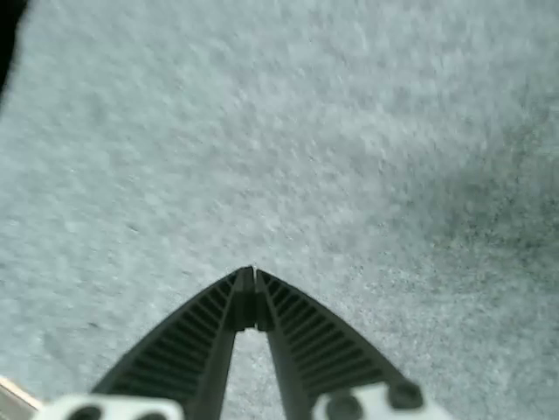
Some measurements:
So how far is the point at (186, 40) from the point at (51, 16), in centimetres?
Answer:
About 13.1 centimetres.
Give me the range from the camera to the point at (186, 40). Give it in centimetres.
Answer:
About 29.6 centimetres.
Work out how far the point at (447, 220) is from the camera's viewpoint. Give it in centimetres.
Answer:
About 24.1 centimetres.
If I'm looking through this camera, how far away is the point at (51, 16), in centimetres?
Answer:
About 33.0 centimetres.
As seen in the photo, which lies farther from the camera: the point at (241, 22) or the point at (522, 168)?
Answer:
The point at (241, 22).
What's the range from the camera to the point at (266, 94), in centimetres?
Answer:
About 27.7 centimetres.
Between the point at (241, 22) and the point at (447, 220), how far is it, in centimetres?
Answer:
About 19.6 centimetres.
